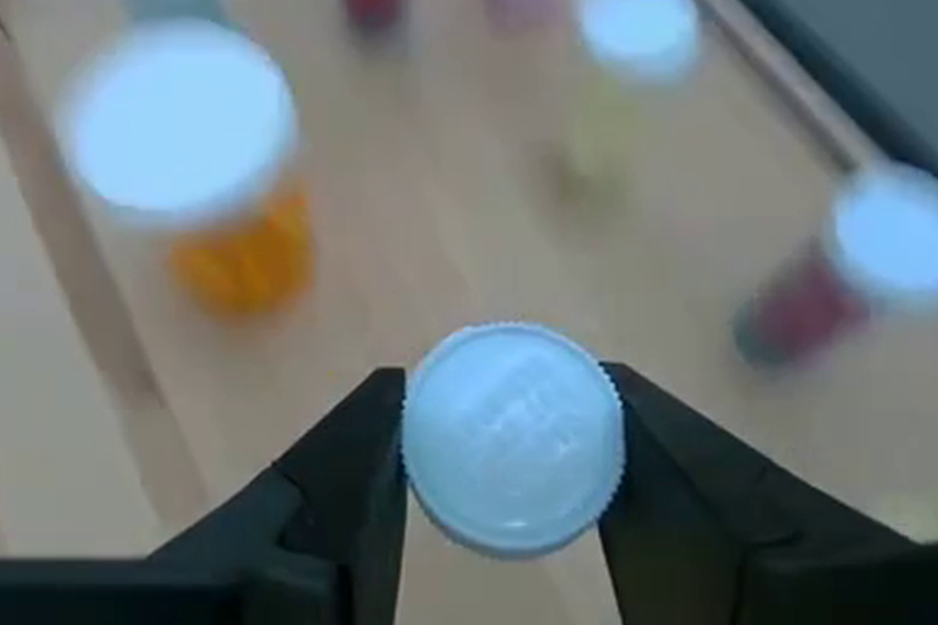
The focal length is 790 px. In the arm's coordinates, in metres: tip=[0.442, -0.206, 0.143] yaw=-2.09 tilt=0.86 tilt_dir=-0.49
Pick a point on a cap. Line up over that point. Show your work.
Cap: pixel (515, 425)
Going straight down, the gripper lands at: (489, 401)
Error right in the image ≈ 0.002 m
Error up in the image ≈ -0.008 m
Image right, in the arm's axes = (cos(yaw), sin(yaw)) = (cos(-2.09), sin(-2.09)) = (-0.496, -0.868)
Image up, in the arm's axes = (-sin(yaw), cos(yaw)) = (0.868, -0.496)
Move = error right * image right + error up * image up = 0.002 * (-0.496, -0.868) + (-0.008) * (0.868, -0.496) = (-0.008, 0.002) m
Target = tip + move = (0.442, -0.206) + (-0.008, 0.002) = (0.434, -0.204) m
Distance to move = sqrt((-0.008)^2 + 0.002^2) = 0.008 m
Lined up before moving (within 0.02 m)? 0.008 < 0.02, so yes
